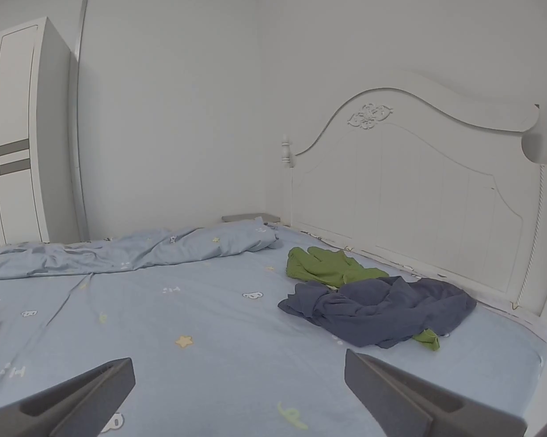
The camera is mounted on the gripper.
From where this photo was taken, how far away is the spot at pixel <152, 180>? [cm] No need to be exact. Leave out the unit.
163
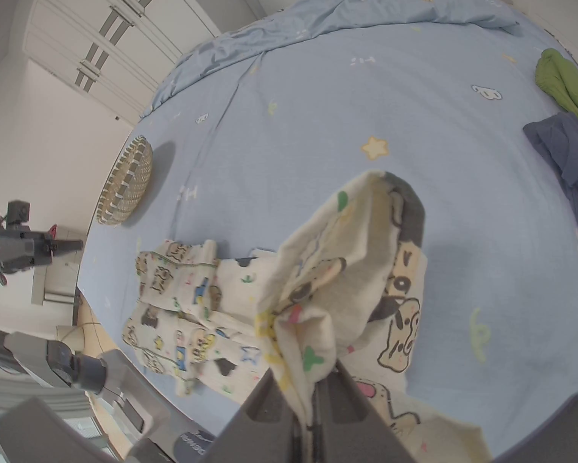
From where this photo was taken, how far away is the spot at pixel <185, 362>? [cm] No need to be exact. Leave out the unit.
20
